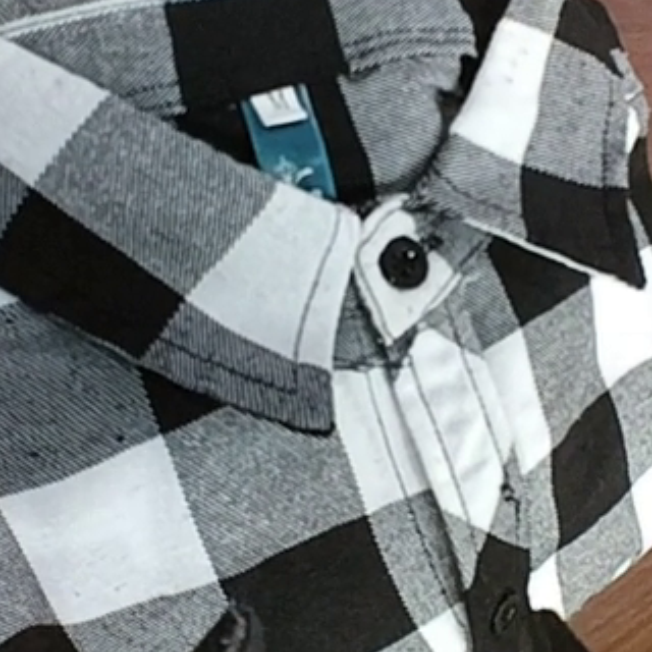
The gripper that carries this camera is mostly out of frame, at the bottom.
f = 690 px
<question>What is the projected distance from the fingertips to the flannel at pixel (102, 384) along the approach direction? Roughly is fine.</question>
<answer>4 cm</answer>
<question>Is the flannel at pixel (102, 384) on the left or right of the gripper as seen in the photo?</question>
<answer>left</answer>
